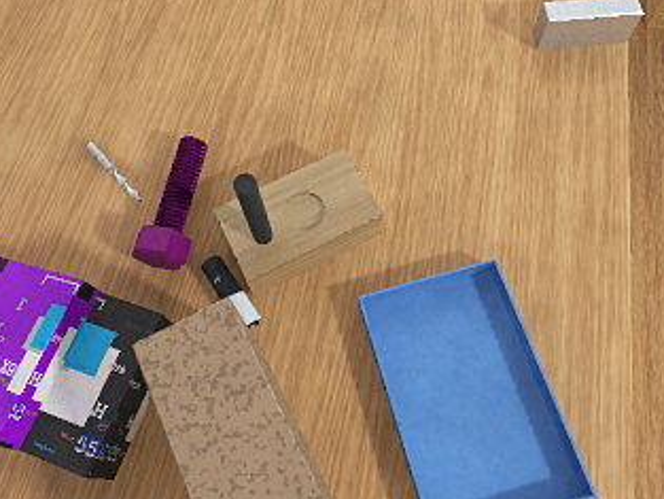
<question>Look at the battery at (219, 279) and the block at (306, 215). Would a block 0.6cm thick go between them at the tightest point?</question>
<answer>No.</answer>
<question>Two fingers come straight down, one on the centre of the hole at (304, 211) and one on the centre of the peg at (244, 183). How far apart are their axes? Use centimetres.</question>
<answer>2.9cm.</answer>
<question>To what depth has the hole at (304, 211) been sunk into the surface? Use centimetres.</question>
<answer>0.3cm.</answer>
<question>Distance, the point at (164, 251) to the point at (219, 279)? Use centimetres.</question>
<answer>3.7cm.</answer>
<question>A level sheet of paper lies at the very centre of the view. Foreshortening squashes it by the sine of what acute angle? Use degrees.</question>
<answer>69 degrees.</answer>
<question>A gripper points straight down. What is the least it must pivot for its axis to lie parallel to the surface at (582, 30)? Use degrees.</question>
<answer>0 degrees.</answer>
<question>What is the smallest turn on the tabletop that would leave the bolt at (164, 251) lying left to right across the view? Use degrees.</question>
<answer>80 degrees.</answer>
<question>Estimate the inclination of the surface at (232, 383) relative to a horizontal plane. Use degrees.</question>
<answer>0 degrees.</answer>
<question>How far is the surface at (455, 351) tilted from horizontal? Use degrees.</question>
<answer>0 degrees.</answer>
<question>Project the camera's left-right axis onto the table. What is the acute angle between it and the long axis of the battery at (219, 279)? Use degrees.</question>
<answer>55 degrees.</answer>
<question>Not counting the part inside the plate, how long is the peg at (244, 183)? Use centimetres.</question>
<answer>6.7cm.</answer>
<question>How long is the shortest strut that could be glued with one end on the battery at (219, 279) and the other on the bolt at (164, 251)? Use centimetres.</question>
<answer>0.9cm.</answer>
